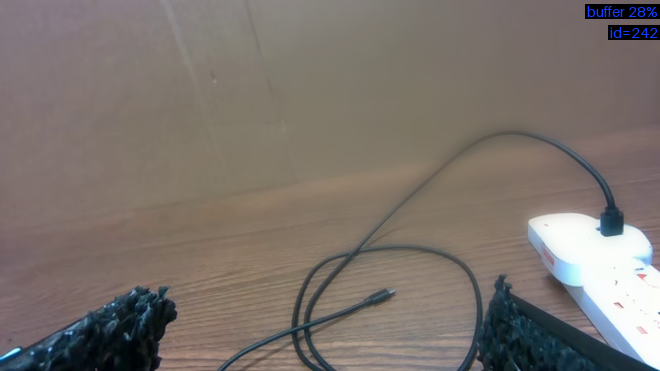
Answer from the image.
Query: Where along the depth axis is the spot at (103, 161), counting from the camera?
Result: In camera coordinates, the spot at (103, 161) has a depth of 0.701 metres.
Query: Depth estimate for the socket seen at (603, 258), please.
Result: In this image, the depth of the socket seen at (603, 258) is roughly 0.259 metres.
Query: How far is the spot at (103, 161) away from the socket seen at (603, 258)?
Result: The distance from the spot at (103, 161) to the socket seen at (603, 258) is 0.824 metres.
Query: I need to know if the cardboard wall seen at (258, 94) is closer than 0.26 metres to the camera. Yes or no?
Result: no
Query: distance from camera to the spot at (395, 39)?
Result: The distance between the lens and the spot at (395, 39) is 0.538 metres.
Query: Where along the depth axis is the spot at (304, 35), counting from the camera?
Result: Relative to the camera, the spot at (304, 35) sits at a depth of 0.553 metres.
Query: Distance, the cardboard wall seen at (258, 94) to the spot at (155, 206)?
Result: The distance from the cardboard wall seen at (258, 94) to the spot at (155, 206) is 0.355 metres.
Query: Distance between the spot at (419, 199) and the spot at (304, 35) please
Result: In the real scene, the spot at (419, 199) and the spot at (304, 35) are separated by 0.325 metres, point to point.
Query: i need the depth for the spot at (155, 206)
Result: The estimated depth of the spot at (155, 206) from the camera is 0.732 metres.
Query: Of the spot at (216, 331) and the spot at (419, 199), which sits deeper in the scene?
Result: For the spot at (216, 331) versus the spot at (419, 199), the deeper object is the spot at (419, 199).
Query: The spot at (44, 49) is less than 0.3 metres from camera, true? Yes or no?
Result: no
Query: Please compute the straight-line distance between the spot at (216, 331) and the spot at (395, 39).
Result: As the crow flies, the spot at (216, 331) to the spot at (395, 39) is 0.488 metres.
